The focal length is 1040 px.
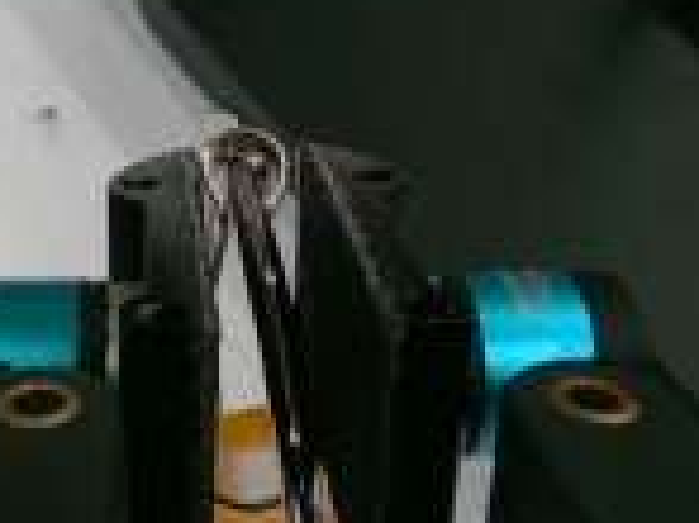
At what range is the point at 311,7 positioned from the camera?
0.34m

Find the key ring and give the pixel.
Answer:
(268, 344)

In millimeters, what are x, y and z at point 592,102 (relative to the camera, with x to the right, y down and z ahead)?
(71, -48, 328)

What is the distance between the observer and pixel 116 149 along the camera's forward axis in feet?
1.00

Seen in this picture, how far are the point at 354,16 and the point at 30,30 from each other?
0.10 metres

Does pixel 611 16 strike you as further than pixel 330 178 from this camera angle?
Yes

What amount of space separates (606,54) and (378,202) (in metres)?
0.26

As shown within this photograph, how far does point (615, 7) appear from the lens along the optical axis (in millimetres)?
344

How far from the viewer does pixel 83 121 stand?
0.31 m

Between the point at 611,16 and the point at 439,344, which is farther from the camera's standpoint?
the point at 611,16

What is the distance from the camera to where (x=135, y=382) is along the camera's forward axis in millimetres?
78

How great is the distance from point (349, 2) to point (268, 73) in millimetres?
39

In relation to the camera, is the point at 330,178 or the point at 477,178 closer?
the point at 330,178

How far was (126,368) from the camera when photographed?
78mm

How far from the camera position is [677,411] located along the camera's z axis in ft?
0.24

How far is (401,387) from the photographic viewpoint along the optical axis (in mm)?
80

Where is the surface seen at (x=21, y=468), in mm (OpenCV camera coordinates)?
(-20, 13, 61)
